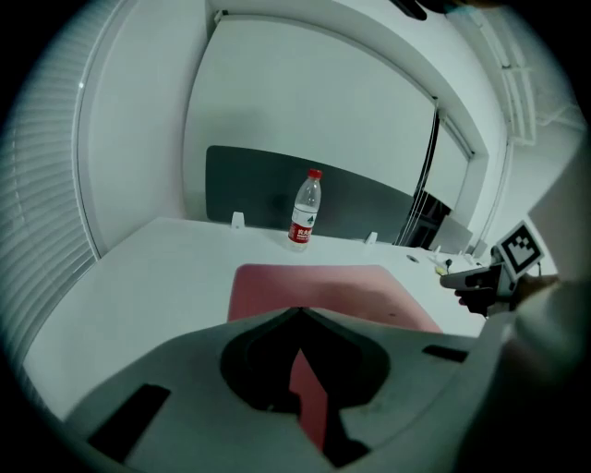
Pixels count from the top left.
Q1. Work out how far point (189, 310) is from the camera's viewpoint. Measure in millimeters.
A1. approximately 174 millimeters

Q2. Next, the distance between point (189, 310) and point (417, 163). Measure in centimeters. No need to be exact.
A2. approximately 114 centimeters

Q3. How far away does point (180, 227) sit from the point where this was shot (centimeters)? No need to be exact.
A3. approximately 37 centimeters

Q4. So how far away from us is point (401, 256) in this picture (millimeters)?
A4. approximately 527 millimeters

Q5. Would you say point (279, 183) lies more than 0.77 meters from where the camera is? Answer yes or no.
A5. no

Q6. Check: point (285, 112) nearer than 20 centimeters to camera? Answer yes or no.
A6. no

